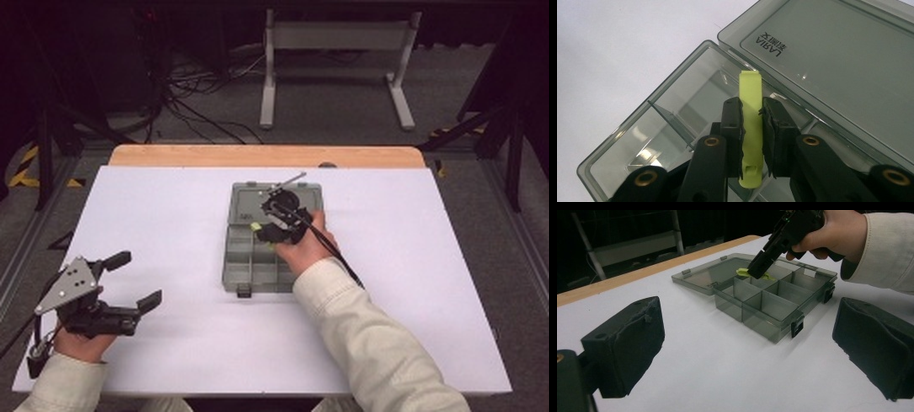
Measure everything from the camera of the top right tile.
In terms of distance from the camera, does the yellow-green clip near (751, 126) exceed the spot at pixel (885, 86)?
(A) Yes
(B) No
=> (B)
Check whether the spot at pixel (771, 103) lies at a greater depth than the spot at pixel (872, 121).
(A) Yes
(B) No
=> (B)
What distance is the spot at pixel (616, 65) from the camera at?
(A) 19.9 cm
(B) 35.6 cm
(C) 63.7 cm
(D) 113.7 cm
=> (A)
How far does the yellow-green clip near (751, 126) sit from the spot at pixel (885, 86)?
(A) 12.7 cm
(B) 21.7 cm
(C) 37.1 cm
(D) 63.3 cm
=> (A)
